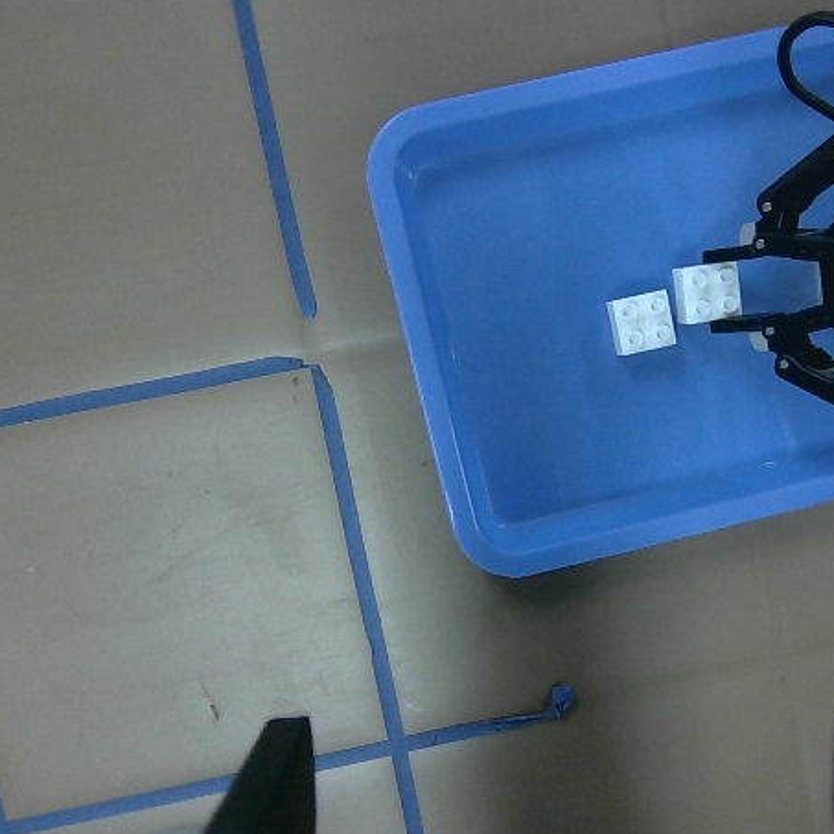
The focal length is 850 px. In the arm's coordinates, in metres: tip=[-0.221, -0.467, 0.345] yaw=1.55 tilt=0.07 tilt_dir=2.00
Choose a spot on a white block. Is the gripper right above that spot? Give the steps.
White block: at (641, 321)
Spot straight below the gripper: (496, 470)
Gap right in the picture ≈ 0.084 m
Gap up in the picture ≈ 0.087 m
Picture right, in the arm's axes = (cos(yaw), sin(yaw)) = (cos(1.55), sin(1.55)) = (0.021, 1.000)
Picture up, in the arm's axes = (-sin(yaw), cos(yaw)) = (-1.000, 0.021)
Move = gap right × picture right + gap up × picture up = 0.084 × (0.021, 1.000) + 0.087 × (-1.000, 0.021) = (-0.085, 0.086) m
New position = tip + move = (-0.221, -0.467) + (-0.085, 0.086) = (-0.306, -0.381) m
Length of the move = √((-0.085)² + 0.086²) = 0.121 m
Lined up (within 0.02 m)? 0.121 ≥ 0.02, so no
